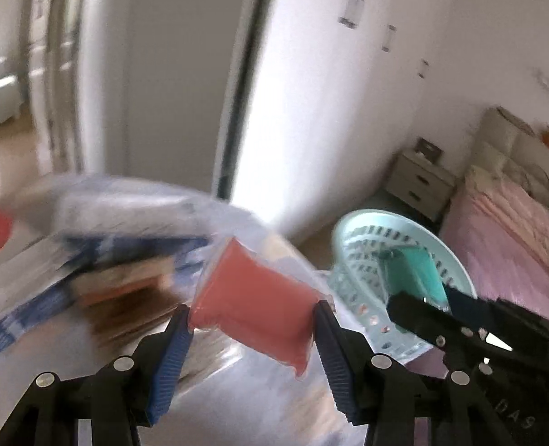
What distance is point (230, 192) from the camera at? Report lengths in mm. No need to be exact.

Around 708 millimetres.

Measure how far point (409, 350) and point (481, 355) are from each other. Report lengths in mm. No need to be exact.

Around 285 millimetres.

How far away from the viewer does point (113, 46) sit? Report lengths in mm. No need to be exact.

Around 702 millimetres.

ok so point (318, 436) and point (409, 350), which one is further away from the camera in this shot

Point (409, 350).

